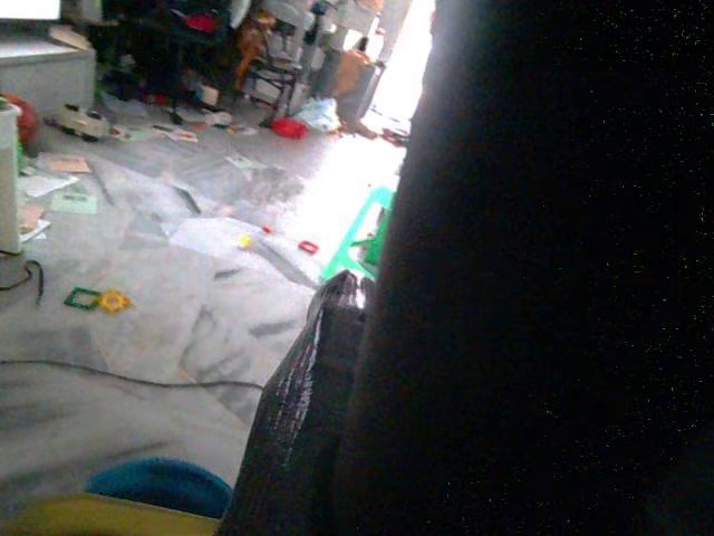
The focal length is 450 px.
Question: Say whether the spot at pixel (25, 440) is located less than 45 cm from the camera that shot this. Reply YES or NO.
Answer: NO

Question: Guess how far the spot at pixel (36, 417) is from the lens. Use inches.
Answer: 34.6 in

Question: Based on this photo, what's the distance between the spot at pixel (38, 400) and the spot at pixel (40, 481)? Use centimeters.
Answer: 16.6 cm

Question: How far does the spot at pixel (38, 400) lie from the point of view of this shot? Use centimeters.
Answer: 90.3 cm

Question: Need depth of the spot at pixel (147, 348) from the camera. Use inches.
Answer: 42.8 in

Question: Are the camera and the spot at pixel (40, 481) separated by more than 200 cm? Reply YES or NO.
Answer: NO

